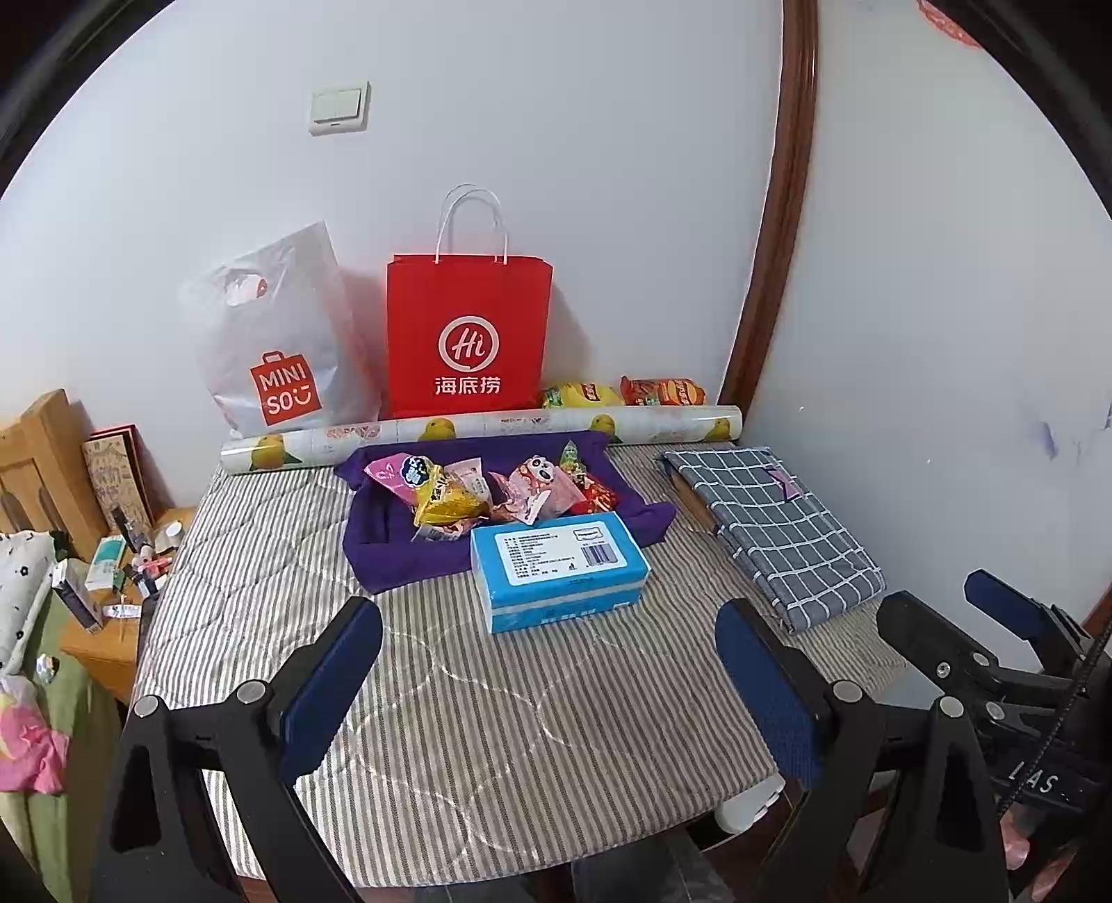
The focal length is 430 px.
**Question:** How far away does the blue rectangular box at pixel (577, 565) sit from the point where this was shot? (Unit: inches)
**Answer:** 15.2

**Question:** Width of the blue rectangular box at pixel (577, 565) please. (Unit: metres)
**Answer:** 0.097

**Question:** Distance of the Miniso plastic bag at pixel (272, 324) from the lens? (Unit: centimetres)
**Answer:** 42.9

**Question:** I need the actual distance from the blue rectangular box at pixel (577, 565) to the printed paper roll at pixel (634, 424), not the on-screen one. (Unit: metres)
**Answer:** 0.355

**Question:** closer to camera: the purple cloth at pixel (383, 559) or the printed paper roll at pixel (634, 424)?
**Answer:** purple cloth

